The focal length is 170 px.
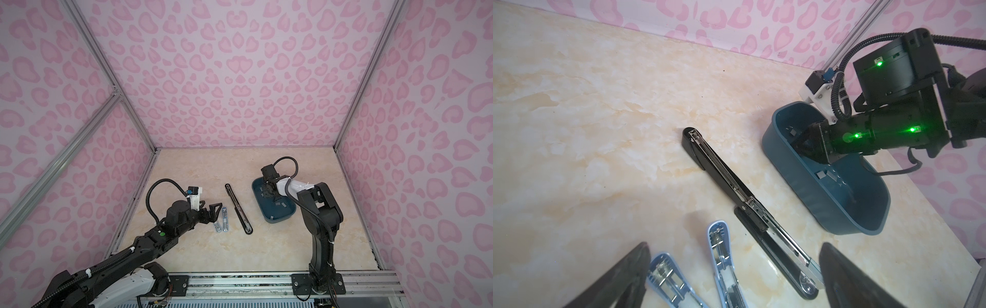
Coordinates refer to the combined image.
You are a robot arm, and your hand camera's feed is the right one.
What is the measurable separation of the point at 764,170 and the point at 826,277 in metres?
0.237

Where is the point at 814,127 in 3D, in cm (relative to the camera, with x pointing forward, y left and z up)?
(28.8, -13.6, 4.0)

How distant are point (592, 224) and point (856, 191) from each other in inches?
17.84

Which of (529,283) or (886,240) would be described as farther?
(886,240)

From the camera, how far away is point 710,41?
19.94 inches

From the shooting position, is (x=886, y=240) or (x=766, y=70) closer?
(x=886, y=240)

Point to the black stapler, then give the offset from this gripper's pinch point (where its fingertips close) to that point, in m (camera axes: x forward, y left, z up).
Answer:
(719,170), offset (0.161, 0.019, 0.027)

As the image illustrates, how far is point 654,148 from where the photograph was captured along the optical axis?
264 mm

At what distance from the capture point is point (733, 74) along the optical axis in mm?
454

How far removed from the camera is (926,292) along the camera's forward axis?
0.318 meters

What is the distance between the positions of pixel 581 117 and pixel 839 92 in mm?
389

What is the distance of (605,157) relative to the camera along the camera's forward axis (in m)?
0.230

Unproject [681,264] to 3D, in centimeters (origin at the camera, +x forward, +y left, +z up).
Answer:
(20.1, 6.0, -12.1)

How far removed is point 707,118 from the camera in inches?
13.32

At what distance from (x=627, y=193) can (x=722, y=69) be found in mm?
358

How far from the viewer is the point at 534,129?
0.216m

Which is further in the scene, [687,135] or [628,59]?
[628,59]

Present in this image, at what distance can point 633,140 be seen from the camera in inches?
10.13
